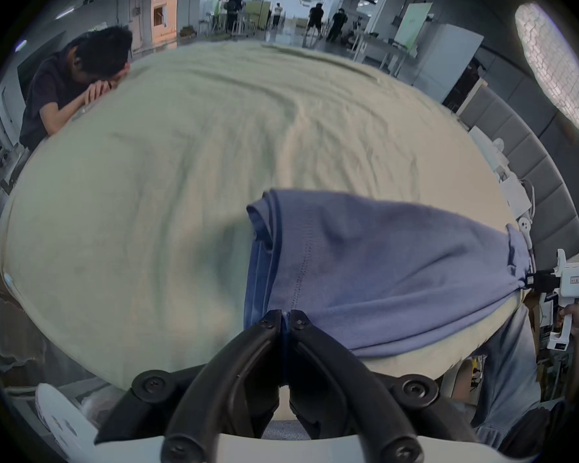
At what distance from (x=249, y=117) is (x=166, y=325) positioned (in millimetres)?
245

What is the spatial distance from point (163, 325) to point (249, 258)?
0.08 m

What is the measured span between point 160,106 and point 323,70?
17.21 inches

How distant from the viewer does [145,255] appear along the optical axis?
11.7cm

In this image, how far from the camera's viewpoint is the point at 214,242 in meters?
0.13

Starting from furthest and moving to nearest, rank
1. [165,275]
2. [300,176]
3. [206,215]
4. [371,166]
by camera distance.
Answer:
[371,166]
[300,176]
[206,215]
[165,275]

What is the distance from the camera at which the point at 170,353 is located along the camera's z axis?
0.301 ft

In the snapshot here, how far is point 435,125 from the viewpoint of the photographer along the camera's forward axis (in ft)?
1.33

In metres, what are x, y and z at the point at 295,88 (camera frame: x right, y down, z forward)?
(0.010, -0.271, 0.283)

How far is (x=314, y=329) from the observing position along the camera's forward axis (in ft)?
0.26

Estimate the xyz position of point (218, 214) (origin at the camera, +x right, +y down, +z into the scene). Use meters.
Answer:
(-0.058, -0.014, 0.145)

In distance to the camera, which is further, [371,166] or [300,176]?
[371,166]

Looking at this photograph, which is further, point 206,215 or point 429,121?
point 429,121

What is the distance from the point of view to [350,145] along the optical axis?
0.22m

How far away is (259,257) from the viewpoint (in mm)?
131

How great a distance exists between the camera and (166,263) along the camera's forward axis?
0.390 ft

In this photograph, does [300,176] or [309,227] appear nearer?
[309,227]

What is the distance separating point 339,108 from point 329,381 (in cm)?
35.3

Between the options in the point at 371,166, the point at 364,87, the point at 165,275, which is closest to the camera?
the point at 165,275

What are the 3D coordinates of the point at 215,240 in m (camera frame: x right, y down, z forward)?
(-0.056, 0.007, 0.135)

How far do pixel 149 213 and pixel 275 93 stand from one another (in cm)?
27.3

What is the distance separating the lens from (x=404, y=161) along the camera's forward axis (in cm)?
23.7

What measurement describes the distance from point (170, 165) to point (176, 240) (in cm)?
8.9
